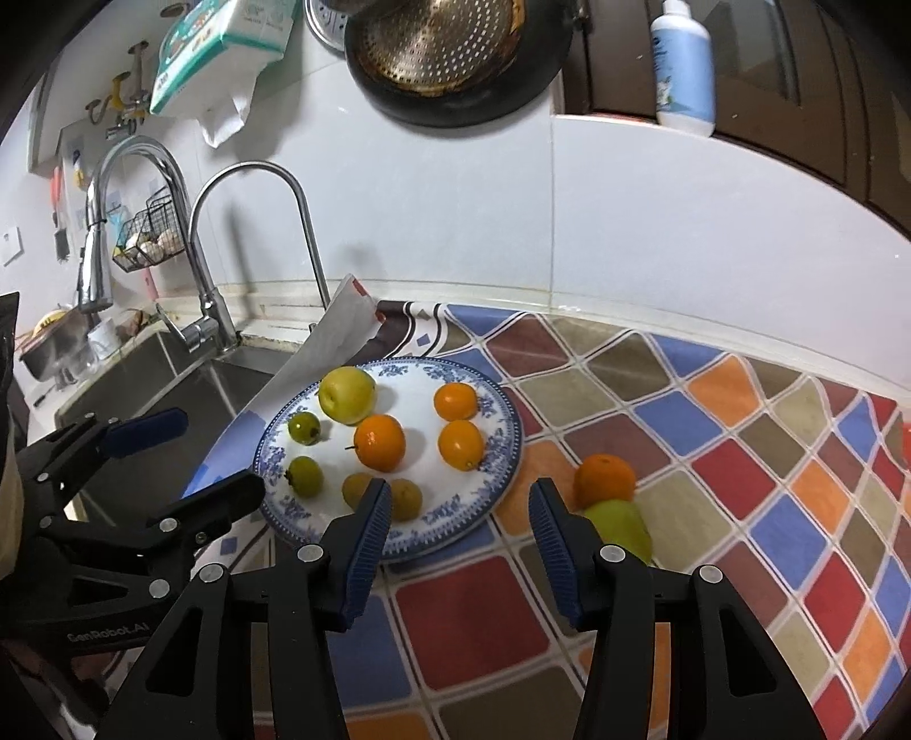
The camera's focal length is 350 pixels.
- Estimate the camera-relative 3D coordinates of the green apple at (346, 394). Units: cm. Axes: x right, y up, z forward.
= (-9.1, -0.3, 27.0)
